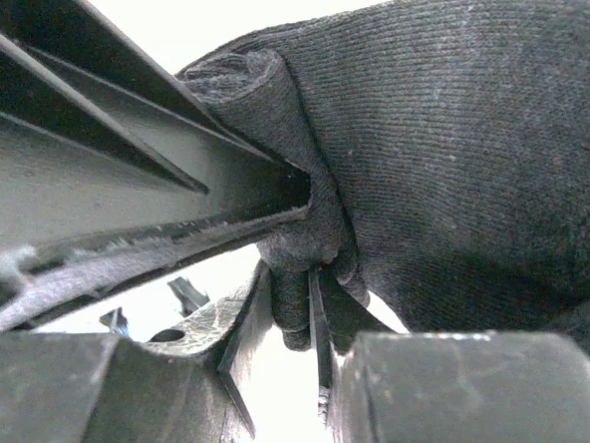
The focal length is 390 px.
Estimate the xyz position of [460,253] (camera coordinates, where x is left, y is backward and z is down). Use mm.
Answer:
(-47, -109, 9)

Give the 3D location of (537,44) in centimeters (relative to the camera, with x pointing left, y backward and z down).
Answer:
(-5.2, -8.0, -3.8)

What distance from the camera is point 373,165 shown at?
117mm

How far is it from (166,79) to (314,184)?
53mm

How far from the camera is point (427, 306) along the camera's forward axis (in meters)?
0.122

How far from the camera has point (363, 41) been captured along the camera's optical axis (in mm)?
106

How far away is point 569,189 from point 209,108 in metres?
0.087

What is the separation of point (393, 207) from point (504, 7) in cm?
5.8

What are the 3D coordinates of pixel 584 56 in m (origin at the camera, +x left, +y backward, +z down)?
(-0.058, -0.075, -0.033)

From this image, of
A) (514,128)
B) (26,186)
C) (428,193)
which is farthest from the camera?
(428,193)

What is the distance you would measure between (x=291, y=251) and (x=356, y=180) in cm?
3.1

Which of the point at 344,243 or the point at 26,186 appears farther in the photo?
the point at 344,243

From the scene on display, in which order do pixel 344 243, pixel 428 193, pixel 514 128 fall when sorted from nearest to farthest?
pixel 514 128, pixel 428 193, pixel 344 243

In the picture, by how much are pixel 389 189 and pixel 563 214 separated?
46mm

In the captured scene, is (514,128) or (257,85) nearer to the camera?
(514,128)

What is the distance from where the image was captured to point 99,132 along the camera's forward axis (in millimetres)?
74

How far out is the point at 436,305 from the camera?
119mm

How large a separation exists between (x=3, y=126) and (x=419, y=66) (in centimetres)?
9.1

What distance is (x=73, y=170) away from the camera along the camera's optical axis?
7.1 centimetres

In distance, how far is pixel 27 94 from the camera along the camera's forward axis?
2.64 inches

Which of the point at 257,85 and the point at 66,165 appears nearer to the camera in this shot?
the point at 66,165

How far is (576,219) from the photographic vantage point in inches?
3.24

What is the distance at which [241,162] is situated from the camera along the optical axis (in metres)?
0.102
